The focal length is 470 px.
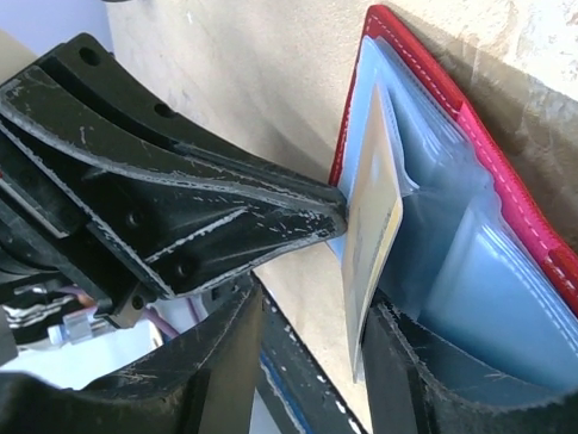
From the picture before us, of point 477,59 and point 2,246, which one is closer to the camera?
point 477,59

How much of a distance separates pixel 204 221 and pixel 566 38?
132 mm

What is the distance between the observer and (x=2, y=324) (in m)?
1.25

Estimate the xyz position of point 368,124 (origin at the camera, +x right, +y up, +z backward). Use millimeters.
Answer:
(24, 28, -141)

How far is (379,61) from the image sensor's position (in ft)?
0.45

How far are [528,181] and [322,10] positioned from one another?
102 mm

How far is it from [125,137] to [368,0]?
0.309 ft

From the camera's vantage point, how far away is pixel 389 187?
0.12m

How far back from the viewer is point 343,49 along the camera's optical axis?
6.66 inches

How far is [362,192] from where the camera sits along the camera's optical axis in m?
0.14

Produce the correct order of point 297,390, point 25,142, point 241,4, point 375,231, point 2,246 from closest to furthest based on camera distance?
point 375,231 → point 25,142 → point 2,246 → point 241,4 → point 297,390

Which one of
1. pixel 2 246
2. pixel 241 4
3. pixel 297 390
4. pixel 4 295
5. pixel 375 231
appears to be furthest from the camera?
pixel 297 390

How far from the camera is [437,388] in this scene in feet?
0.22

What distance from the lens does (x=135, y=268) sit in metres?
0.19

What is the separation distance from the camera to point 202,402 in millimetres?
72

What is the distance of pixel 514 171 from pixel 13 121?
14.8cm

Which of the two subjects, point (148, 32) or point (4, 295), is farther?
point (148, 32)

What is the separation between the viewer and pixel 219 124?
30.8cm

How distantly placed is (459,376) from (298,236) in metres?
0.11

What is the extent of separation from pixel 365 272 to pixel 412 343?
1.57 inches

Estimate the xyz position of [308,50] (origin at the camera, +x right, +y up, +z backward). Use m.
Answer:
(0.008, 0.066, -0.190)

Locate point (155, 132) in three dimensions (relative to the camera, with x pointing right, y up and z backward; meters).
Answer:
(-0.049, 0.031, -0.176)

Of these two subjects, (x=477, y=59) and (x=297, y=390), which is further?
(x=297, y=390)
